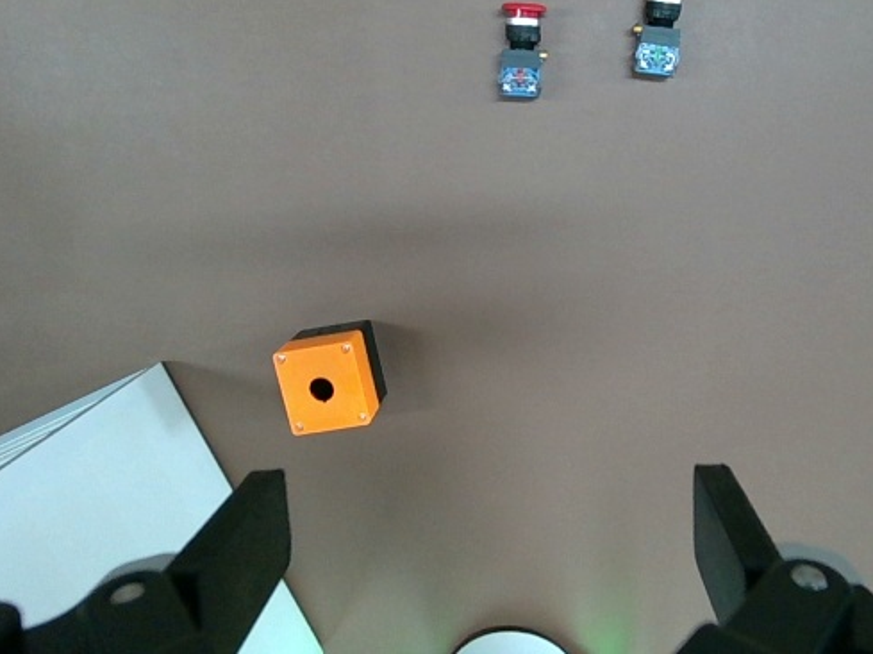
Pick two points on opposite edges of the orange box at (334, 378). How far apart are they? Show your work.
Actual size ≈ 8.8 cm
Edge pixels: (280, 389), (380, 369)
Size in pixels = √((380 - 280)² + (389 - 369)²) = 102 px
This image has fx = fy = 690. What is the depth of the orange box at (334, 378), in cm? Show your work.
Distance from the camera = focal length · actual size / size in pixels = 690 · 8.8 / 102 = 59.5 cm
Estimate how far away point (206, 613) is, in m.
0.12
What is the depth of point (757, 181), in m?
0.62
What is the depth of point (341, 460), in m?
0.68
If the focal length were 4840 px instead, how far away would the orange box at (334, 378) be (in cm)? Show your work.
Distance from the camera = focal length · actual size / size in pixels = 4840 · 8.8 / 102 = 417.6 cm
